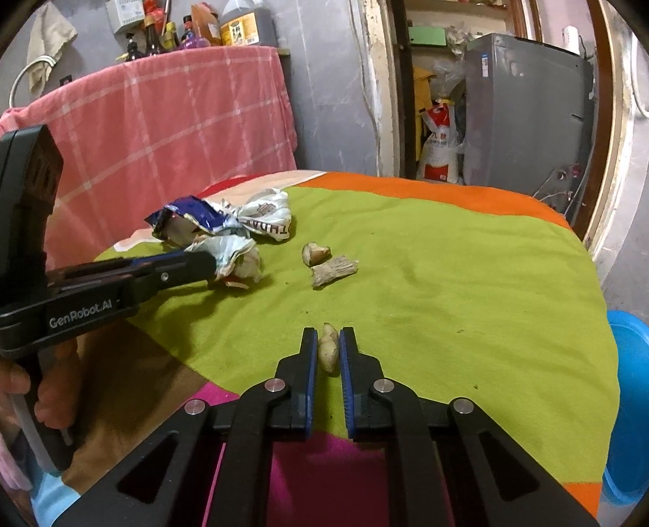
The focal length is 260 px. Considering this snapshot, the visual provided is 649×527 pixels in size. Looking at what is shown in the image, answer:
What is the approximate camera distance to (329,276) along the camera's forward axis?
0.175m

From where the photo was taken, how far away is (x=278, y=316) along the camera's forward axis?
0.513 feet

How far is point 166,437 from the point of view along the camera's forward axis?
0.163 ft

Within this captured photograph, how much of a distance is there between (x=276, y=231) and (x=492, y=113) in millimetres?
958

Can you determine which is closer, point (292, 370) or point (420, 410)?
point (420, 410)

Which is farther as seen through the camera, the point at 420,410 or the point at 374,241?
the point at 374,241

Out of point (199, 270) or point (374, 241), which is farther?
point (374, 241)

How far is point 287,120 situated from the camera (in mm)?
559

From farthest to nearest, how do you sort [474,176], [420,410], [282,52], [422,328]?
[474,176] > [282,52] > [422,328] > [420,410]

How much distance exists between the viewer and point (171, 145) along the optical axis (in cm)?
30.5

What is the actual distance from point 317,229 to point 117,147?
0.933ft

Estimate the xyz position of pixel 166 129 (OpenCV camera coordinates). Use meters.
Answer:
(-0.230, -0.197, 0.287)

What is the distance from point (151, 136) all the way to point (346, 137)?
49.3cm

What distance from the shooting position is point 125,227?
0.888 feet

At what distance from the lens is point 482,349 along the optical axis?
10.4 cm

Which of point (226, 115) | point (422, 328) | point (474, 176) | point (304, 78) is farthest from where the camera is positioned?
point (474, 176)

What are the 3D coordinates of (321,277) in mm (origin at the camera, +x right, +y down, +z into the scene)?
(-2, 9, 174)

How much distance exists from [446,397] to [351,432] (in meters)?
0.051

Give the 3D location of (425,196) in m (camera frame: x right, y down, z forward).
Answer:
(0.100, -0.066, 0.237)

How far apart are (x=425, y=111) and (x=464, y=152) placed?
12.92 inches

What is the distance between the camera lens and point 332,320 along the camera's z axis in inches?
5.85

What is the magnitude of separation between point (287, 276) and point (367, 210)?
0.098m

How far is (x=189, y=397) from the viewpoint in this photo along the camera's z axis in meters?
0.109
